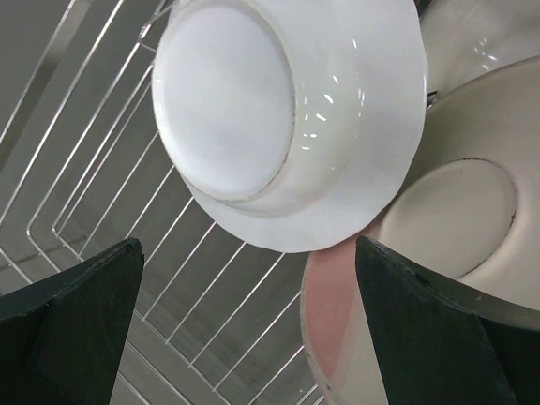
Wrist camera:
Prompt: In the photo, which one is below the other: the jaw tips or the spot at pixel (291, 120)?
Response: the jaw tips

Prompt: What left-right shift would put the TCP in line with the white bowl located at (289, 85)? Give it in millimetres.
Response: right by 20

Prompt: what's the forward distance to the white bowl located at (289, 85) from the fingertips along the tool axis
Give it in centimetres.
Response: 7.7

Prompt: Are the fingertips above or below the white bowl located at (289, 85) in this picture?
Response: below

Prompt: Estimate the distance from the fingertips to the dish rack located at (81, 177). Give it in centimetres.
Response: 28.6

